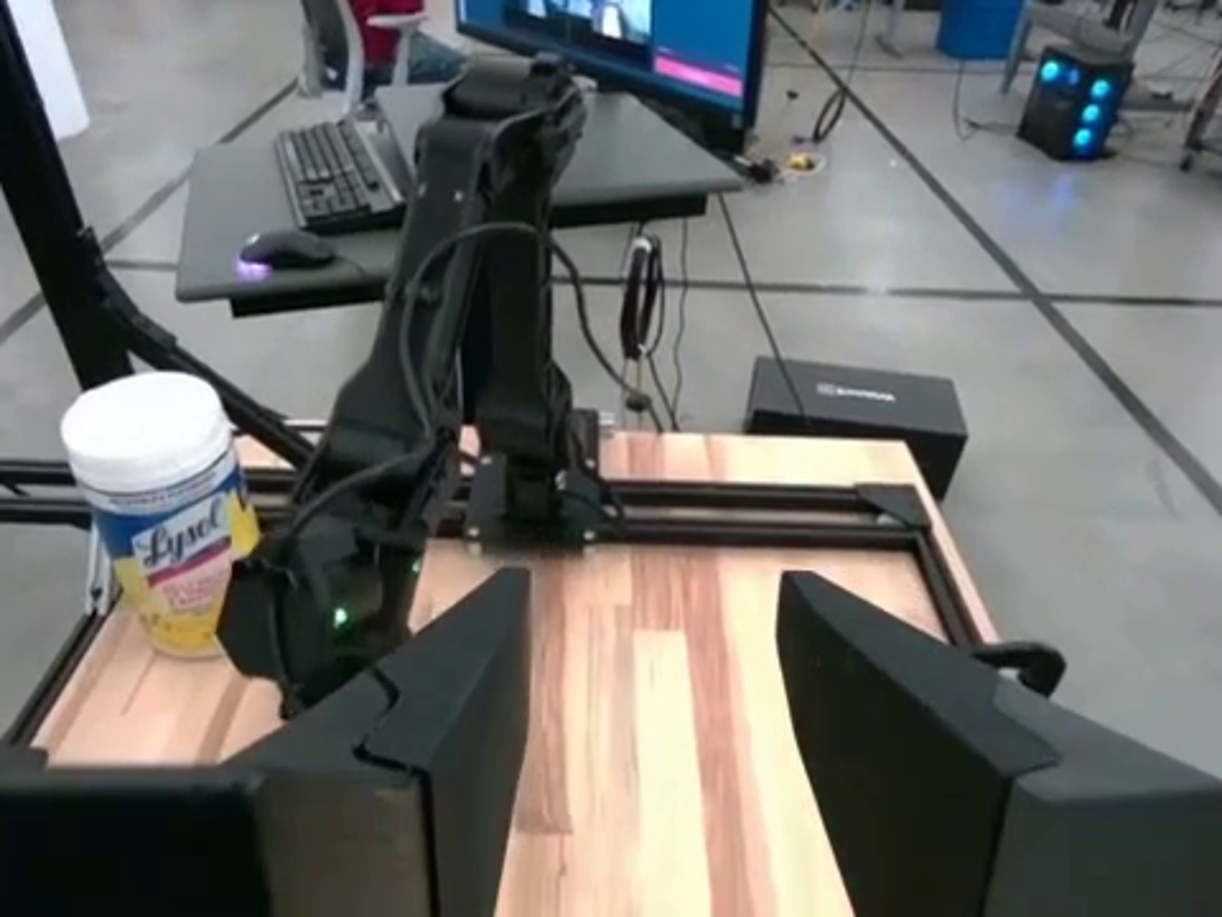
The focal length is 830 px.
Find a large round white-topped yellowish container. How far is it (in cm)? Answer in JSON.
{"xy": [146, 424], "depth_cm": 56.8}
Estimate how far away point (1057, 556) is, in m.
2.08
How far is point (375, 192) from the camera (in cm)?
120.6
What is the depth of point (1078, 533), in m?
2.15
